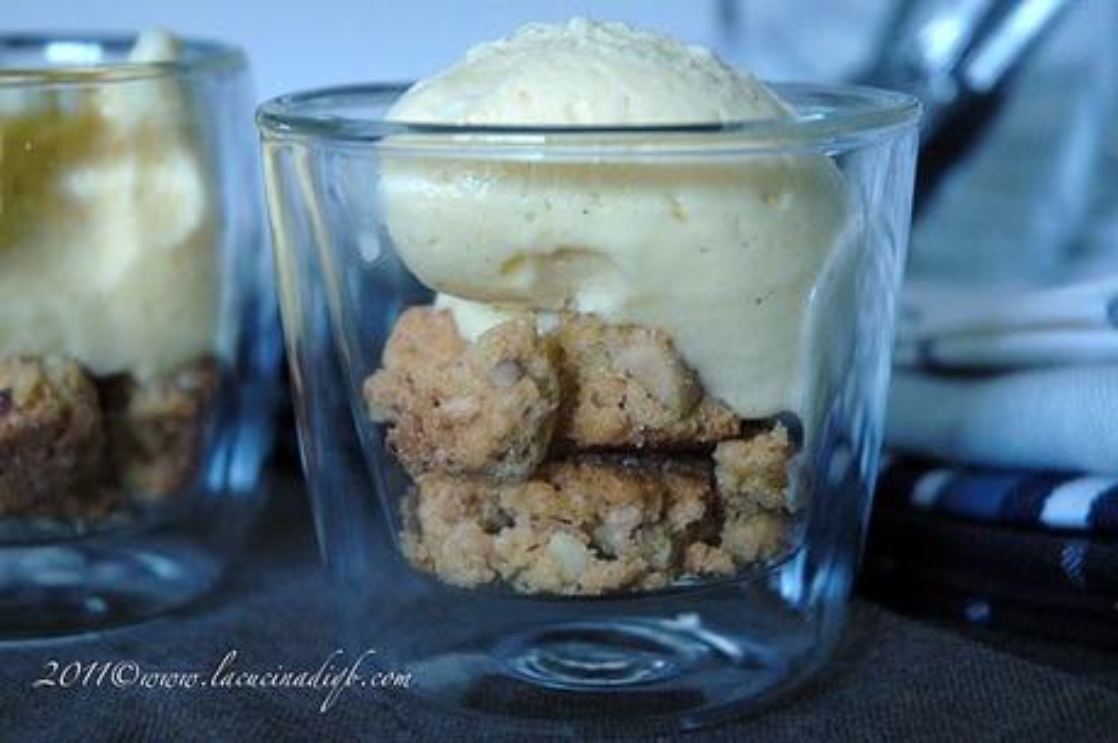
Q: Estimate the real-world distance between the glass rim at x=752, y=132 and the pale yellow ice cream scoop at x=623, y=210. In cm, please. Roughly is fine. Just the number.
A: 2
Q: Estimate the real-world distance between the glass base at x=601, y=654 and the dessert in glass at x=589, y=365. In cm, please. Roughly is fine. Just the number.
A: 5
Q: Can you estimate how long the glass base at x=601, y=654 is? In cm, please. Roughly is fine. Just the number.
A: 6
